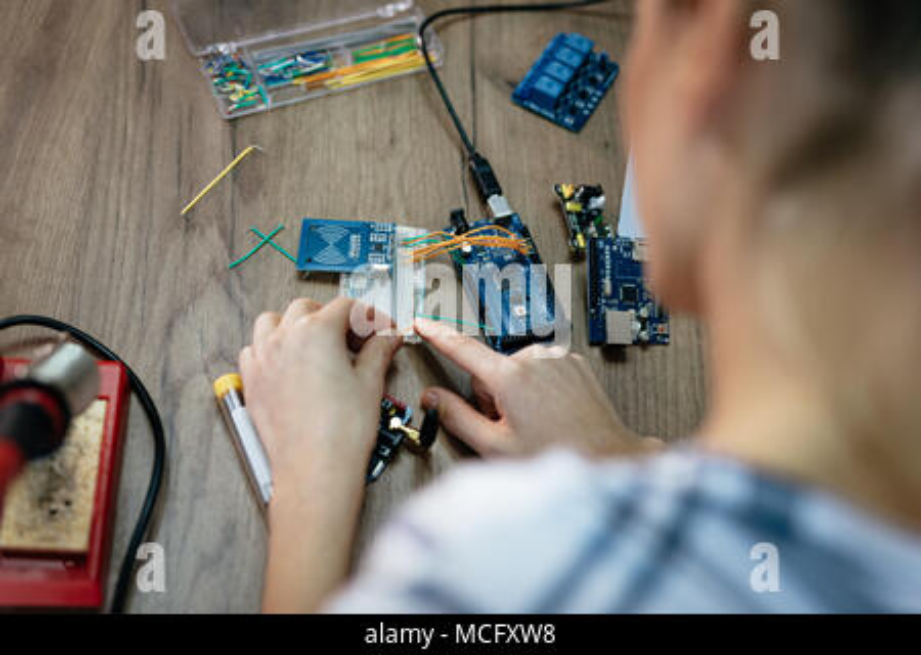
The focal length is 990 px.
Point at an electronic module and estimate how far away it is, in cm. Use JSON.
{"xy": [506, 283], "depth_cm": 59.7}
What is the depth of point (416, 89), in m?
0.658
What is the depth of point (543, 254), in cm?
61.6
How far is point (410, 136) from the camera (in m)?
0.642
